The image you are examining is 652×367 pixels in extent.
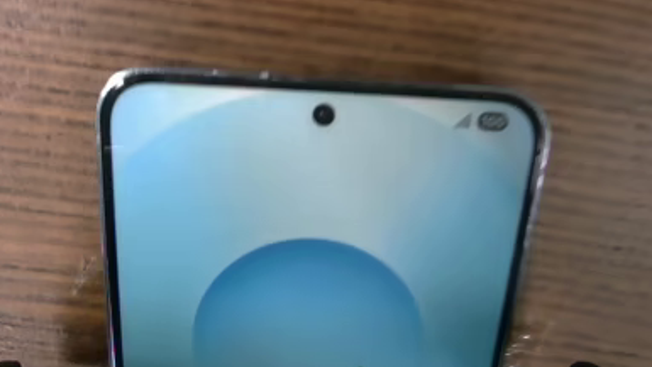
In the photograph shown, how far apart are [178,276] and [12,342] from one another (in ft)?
0.134

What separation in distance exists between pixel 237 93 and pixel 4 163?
0.149ft

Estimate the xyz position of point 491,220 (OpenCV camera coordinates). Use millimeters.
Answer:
(28, 6, 94)

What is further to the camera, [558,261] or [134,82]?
[558,261]

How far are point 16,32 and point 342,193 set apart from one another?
0.060 meters

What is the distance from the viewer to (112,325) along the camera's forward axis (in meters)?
0.097

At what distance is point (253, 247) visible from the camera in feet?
0.301

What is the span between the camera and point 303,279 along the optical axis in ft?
0.307

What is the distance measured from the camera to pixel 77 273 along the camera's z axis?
0.330 feet

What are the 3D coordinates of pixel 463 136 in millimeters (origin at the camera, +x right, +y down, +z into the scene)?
(22, -7, 89)

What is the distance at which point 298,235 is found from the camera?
3.61 inches

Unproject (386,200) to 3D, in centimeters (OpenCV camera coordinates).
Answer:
(1.0, 0.3, 9.1)

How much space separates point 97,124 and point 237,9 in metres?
0.031

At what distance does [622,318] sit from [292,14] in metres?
0.087

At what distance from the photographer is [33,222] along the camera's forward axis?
0.098 meters

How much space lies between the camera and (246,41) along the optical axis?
0.091m

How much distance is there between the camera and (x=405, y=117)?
0.087 metres

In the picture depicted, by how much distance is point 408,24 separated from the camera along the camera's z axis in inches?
3.64

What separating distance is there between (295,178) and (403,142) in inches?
0.72
